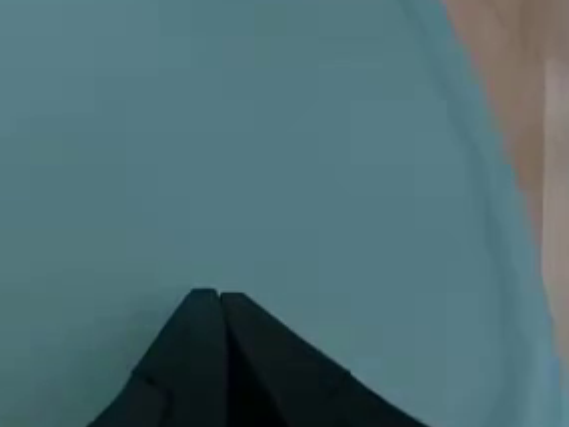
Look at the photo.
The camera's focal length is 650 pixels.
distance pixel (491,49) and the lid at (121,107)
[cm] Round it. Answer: approx 20 cm
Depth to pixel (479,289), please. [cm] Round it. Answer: About 26 cm.
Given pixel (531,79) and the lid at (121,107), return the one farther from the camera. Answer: Pixel (531,79) is the more distant one.
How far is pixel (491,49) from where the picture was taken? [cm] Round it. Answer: Estimated at 33 cm.
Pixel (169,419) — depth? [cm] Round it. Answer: 6 cm.
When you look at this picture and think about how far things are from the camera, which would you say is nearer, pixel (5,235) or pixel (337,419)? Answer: Going with pixel (337,419).
